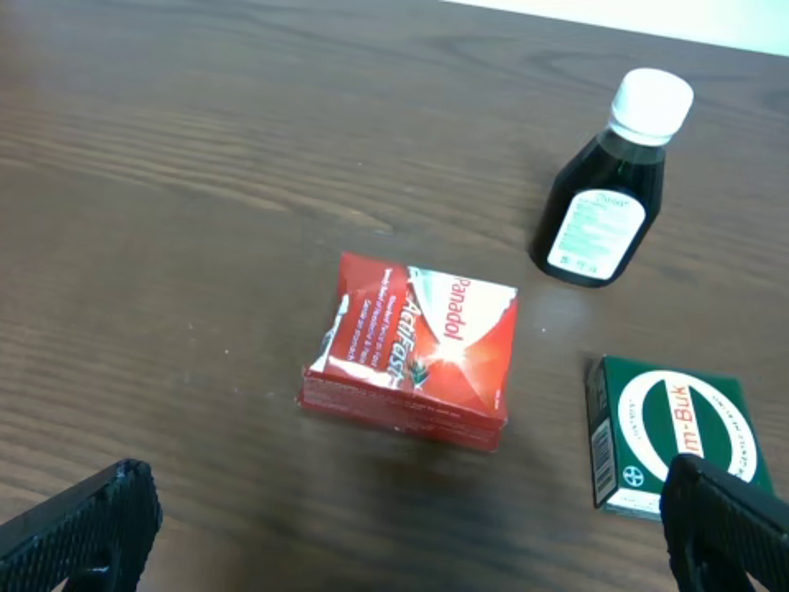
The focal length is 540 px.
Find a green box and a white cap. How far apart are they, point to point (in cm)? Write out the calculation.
Green box: at (664, 411), depth ≈ 22.1 cm
White cap: at (653, 97), depth ≈ 22.6 cm
Difference in the image plane ≈ 13.3 cm
Depth difference = 22.6 − 22.1 = 0.5 cm
Total distance = √(difference in the image plane² + depth difference²) = √(13.3² + 0.5²) = 13.3 cm
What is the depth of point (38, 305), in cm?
25.7
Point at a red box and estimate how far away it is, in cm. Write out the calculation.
Location: (410, 370)
Edge pixels: (328, 331), (507, 370)
Size in the image = √((507 − 328)² + (370 − 331)²) = 183 px
Real size ≈ 7.6 cm
Distance from the camera = focal length × real size ÷ size in the image = 540 × 7.6 ÷ 183 = 22.4 cm
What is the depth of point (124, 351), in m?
0.246
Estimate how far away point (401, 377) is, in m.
0.214
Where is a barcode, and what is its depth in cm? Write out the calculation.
Location: (602, 459)
Edge pixels: (600, 425), (606, 496)
Size in the image = √((606 − 600)² + (496 − 425)²) = 71 px
Real size ≈ 2.8 cm
Distance from the camera = focal length × real size ÷ size in the image = 540 × 2.8 ÷ 71 = 21.3 cm
